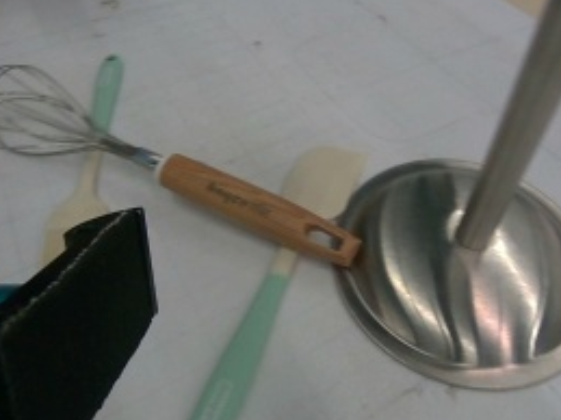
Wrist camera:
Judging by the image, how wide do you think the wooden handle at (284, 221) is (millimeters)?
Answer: approximately 22 millimeters
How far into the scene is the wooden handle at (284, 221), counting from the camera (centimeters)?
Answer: approximately 25.0 centimeters
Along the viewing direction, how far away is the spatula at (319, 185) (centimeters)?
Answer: approximately 29.4 centimeters
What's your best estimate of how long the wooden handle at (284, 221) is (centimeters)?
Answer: approximately 11.8 centimeters
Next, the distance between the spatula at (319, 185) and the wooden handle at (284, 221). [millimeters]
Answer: approximately 52 millimeters
